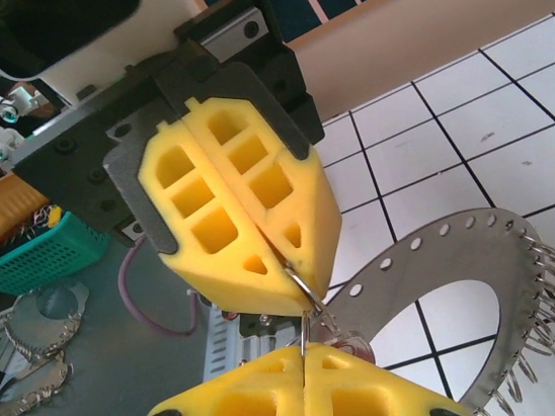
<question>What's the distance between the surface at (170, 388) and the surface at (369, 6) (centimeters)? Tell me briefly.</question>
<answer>approx 57.6 cm</answer>
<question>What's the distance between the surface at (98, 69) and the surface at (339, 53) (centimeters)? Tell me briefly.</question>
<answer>approx 55.6 cm</answer>
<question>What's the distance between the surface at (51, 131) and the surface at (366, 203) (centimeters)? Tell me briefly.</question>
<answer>approx 38.4 cm</answer>
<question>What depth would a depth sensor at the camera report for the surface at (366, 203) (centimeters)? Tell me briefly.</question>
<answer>Roughly 46.9 cm from the viewpoint.</answer>
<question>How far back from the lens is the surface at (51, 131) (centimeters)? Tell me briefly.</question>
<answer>Somewhere near 12.8 cm.</answer>
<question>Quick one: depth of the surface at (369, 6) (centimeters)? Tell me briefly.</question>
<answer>It's about 59.1 cm away.</answer>
